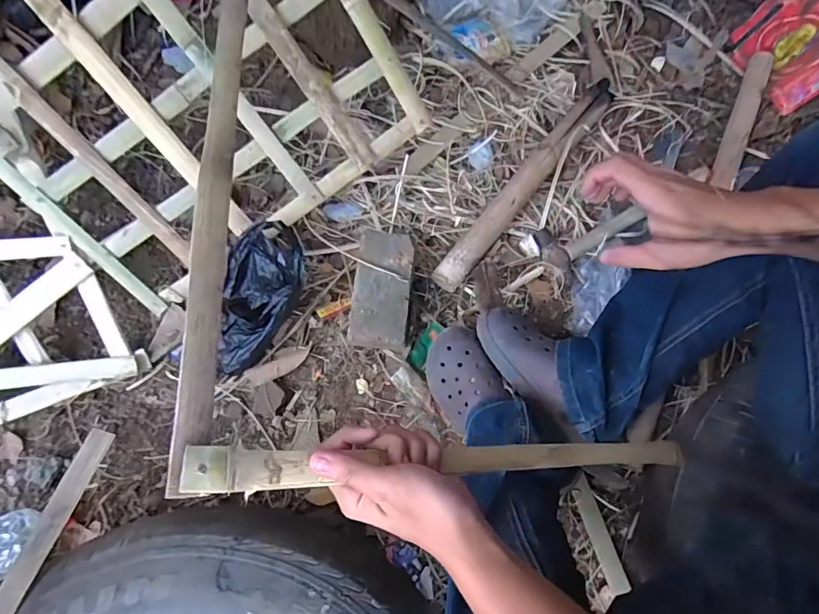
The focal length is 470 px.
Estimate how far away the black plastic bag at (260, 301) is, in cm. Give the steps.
Opposite edges: (260, 222), (241, 375)
Actual size ~ 21.8 cm
Size in pixels = sqrt((260 - 241)**2 + (375 - 222)**2) = 154 px
Depth = focal length * actual size / size in pixels = 470 * 21.8 / 154 = 66.5 cm
